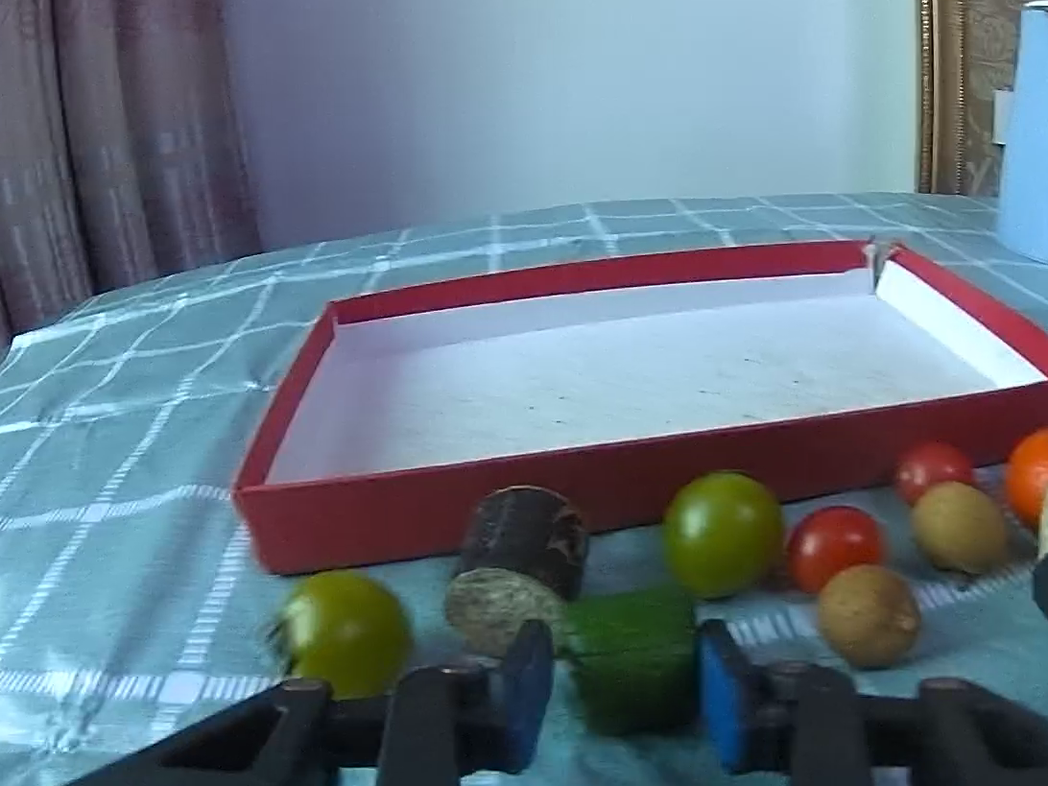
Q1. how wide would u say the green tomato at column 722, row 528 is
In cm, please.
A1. 3.2 centimetres

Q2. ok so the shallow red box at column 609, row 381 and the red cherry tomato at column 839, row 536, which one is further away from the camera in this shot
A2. the shallow red box

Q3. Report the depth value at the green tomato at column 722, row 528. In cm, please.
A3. 18.8 centimetres

